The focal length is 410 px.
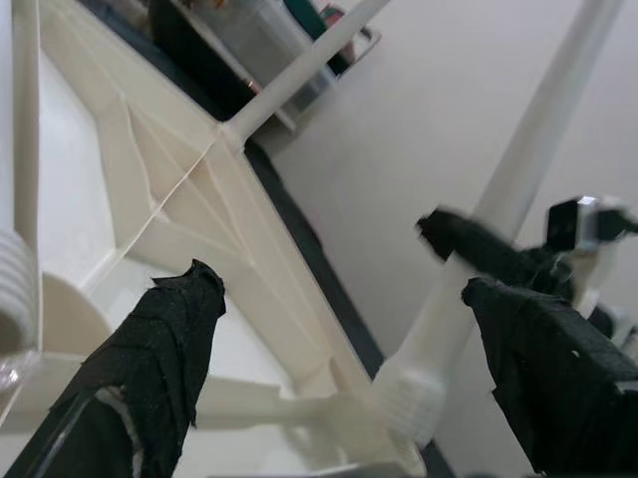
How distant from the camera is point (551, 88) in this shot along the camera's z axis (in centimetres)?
29.9

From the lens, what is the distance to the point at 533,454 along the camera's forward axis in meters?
0.076

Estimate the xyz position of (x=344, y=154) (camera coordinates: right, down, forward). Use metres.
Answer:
(0.044, -0.186, 0.867)

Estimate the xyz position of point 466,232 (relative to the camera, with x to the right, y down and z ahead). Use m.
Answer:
(0.095, -0.007, 0.273)

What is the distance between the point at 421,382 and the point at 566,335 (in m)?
0.210

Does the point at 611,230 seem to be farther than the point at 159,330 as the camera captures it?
Yes

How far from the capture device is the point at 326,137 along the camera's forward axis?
2.927 feet

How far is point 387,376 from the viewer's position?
0.923 feet

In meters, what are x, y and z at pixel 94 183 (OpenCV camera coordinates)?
(-0.147, -0.038, 0.262)

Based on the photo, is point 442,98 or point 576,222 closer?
point 576,222

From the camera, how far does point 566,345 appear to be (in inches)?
2.70

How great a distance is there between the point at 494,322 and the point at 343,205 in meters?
0.757

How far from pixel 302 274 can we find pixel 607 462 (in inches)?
14.06

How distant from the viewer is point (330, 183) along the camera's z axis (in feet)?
2.830

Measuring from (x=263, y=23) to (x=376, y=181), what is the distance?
406 millimetres

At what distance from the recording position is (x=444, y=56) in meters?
0.847

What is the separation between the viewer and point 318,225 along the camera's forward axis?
851 mm

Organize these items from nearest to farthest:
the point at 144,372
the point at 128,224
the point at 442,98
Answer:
the point at 144,372, the point at 128,224, the point at 442,98

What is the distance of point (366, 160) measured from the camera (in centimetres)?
84.8

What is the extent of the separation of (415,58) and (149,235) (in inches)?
31.04

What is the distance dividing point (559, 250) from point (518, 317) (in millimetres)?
258

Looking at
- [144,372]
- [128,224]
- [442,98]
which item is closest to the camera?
[144,372]
